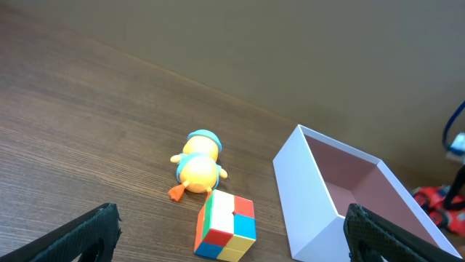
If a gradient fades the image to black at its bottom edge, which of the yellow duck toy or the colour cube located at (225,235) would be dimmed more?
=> the colour cube
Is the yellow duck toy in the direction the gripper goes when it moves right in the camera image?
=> no
